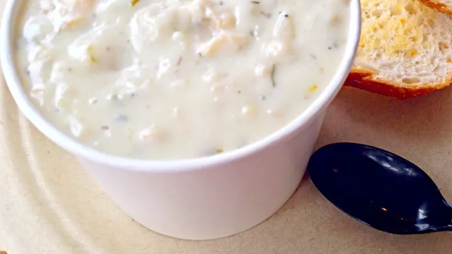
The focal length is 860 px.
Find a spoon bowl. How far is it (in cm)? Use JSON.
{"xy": [380, 188], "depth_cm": 28.7}
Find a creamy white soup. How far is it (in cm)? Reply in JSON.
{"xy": [184, 30], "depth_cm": 25.1}
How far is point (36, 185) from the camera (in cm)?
28.5
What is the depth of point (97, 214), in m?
0.284
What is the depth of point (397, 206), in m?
0.283
